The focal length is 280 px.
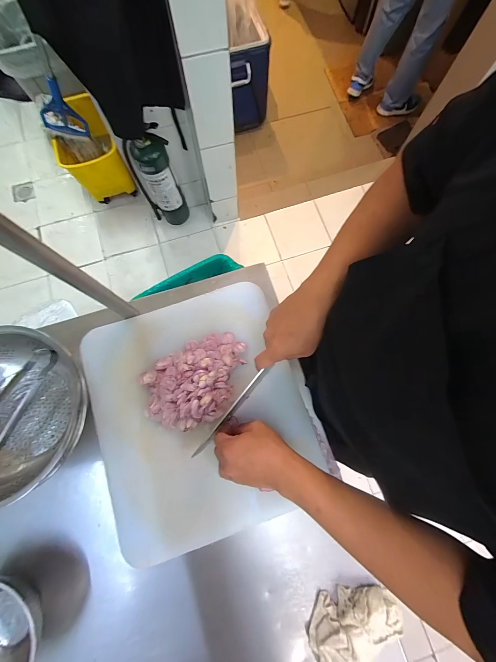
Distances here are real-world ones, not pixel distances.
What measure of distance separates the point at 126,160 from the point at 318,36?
1987 mm

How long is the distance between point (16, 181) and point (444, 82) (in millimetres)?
2179

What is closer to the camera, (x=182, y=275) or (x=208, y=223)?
(x=182, y=275)

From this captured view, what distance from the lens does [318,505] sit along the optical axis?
1.071 feet

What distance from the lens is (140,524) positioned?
42.0 centimetres

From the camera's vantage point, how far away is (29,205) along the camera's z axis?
4.996 ft

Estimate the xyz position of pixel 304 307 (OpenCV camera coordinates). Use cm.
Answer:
(7.7, -3.2, 36.7)

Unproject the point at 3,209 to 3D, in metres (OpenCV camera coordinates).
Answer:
(-1.277, -0.641, 1.470)

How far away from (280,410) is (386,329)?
30.4 cm

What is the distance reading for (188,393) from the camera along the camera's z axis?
0.465m

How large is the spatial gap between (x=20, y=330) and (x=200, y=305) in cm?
27.3

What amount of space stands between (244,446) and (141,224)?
146.6 cm

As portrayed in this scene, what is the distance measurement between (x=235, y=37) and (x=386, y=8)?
787mm

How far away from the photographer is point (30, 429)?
0.457 meters

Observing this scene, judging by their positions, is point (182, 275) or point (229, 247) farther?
point (229, 247)

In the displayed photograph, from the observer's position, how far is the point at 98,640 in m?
0.429

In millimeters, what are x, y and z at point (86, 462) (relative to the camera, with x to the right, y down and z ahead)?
(-285, 233, 496)

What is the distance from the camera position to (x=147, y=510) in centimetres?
42.7

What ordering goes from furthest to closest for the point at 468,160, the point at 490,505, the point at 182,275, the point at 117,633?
the point at 182,275 > the point at 117,633 > the point at 468,160 > the point at 490,505

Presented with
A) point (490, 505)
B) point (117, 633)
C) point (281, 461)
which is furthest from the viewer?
point (117, 633)

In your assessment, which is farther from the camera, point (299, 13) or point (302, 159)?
point (299, 13)

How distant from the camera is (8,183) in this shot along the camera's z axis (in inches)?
62.39

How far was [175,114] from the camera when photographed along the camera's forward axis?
3.394ft
